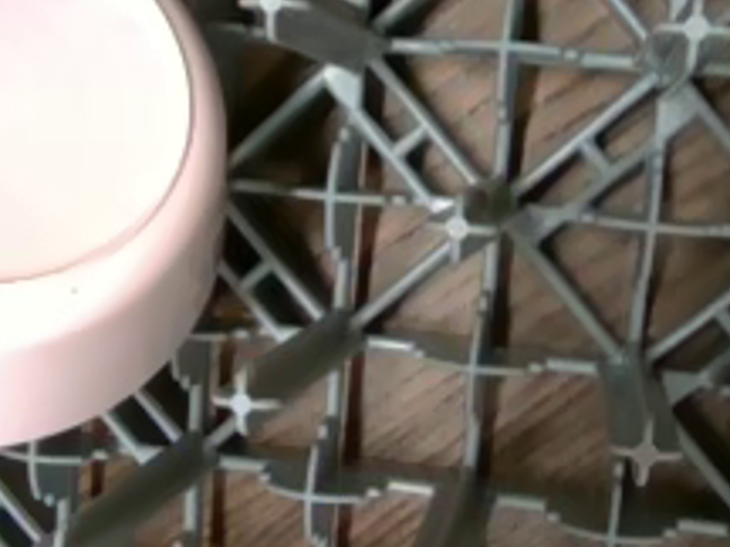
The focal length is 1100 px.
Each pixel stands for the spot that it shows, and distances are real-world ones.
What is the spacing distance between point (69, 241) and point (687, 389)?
0.496 ft

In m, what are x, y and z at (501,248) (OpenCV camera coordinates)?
(0.035, -0.006, 0.278)

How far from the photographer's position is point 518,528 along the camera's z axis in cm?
29.0

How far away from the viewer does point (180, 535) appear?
0.31 metres

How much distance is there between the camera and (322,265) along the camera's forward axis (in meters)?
0.29

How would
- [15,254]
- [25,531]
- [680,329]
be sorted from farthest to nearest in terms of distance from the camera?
1. [25,531]
2. [680,329]
3. [15,254]

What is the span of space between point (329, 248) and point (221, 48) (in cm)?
5.6

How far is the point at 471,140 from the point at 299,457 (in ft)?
0.31

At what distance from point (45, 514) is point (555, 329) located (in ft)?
0.51

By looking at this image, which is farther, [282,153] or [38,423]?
[282,153]

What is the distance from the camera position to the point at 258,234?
0.937 ft

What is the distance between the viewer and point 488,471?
0.29 metres

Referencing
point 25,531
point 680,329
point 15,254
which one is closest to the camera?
point 15,254

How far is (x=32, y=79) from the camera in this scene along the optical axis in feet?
0.65

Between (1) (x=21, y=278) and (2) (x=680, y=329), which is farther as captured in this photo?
(2) (x=680, y=329)

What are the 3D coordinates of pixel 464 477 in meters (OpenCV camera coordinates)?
(0.026, 0.052, 0.277)

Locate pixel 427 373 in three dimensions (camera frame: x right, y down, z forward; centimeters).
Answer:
(1.7, 2.7, 29.0)

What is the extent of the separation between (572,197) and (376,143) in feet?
0.17

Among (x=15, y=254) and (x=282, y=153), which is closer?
(x=15, y=254)

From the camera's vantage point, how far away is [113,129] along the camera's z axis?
0.20 meters

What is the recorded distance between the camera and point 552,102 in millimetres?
273

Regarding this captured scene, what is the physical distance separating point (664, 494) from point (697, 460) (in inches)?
0.58

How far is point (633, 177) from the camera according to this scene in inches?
10.59
